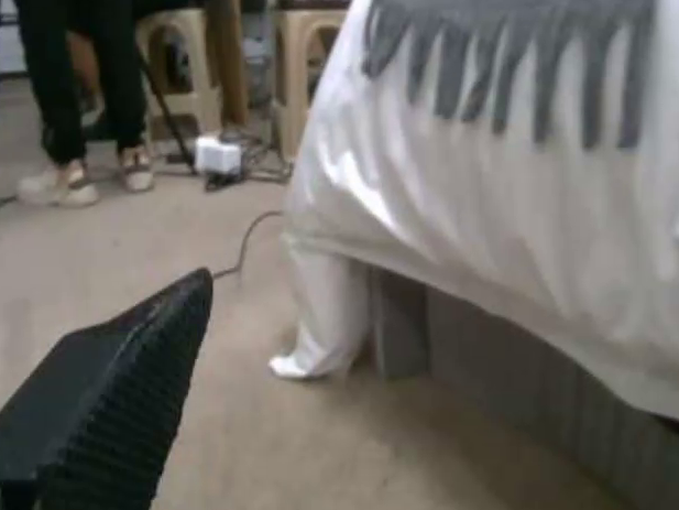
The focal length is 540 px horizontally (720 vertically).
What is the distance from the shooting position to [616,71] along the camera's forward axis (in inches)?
16.25

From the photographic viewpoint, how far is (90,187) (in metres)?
1.785

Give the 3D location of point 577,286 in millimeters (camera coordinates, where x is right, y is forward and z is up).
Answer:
(218, 470, -22)

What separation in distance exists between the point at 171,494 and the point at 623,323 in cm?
61.3

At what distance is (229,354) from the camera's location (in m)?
1.042

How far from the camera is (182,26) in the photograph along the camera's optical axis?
7.683ft

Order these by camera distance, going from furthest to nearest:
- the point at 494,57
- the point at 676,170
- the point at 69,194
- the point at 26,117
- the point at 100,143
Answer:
the point at 26,117, the point at 100,143, the point at 69,194, the point at 494,57, the point at 676,170

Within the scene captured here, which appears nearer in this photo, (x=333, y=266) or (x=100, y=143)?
(x=333, y=266)

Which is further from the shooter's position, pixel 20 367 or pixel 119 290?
pixel 119 290

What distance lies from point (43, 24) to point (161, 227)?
0.547 metres

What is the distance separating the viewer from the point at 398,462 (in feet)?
2.549

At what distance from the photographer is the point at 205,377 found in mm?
988

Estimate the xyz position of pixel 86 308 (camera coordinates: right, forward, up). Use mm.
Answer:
(-539, 1221, -88)

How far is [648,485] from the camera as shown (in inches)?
24.68

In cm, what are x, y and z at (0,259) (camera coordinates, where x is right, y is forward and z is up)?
(-84.0, 144.4, -1.0)

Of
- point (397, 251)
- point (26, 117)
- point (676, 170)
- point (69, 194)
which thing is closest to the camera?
point (676, 170)

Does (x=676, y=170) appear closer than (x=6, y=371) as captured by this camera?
Yes

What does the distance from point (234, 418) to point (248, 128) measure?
184.1cm

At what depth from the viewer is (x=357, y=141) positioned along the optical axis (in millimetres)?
779

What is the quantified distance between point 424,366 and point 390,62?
0.424m

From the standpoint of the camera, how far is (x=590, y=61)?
0.435 metres

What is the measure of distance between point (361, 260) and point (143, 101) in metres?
1.238
